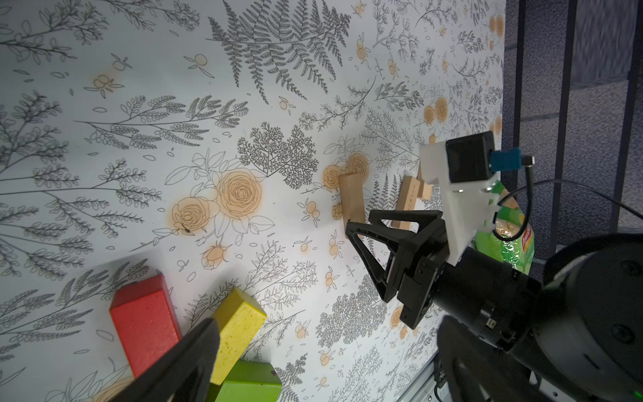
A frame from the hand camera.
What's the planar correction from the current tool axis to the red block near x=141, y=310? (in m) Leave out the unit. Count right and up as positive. (-0.120, -0.040)
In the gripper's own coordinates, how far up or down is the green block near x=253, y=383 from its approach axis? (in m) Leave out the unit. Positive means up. -0.138
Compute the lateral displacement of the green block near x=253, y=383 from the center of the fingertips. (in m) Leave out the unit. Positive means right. -0.063
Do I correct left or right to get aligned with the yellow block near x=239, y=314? left
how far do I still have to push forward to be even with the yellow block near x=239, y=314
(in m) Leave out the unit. 0.063
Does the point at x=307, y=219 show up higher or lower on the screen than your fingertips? higher
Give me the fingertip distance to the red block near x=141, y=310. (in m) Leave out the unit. 0.132
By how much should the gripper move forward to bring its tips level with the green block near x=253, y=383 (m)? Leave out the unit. 0.047
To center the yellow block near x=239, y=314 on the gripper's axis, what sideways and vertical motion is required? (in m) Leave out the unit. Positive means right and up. (-0.070, -0.075)
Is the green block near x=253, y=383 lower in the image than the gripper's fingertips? yes
